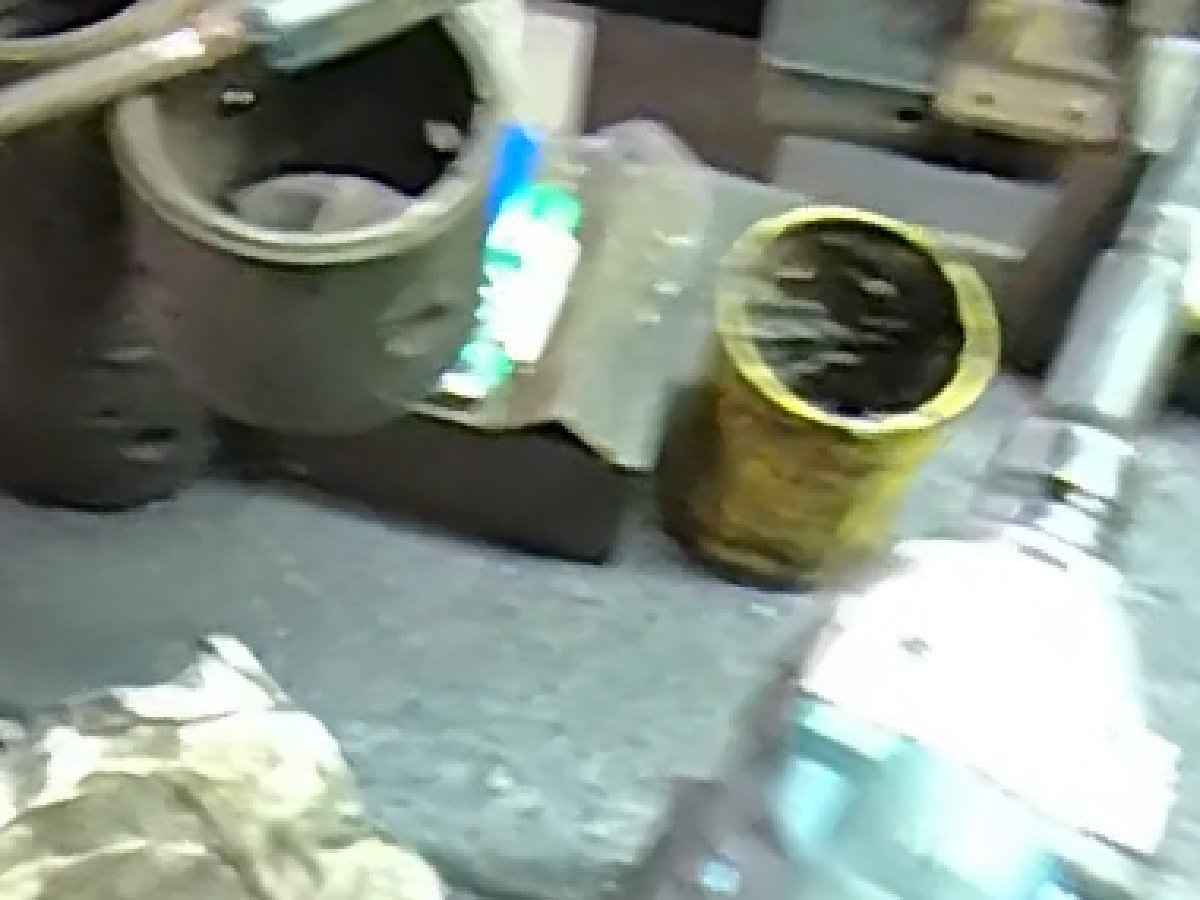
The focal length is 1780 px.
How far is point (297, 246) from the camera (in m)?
0.399
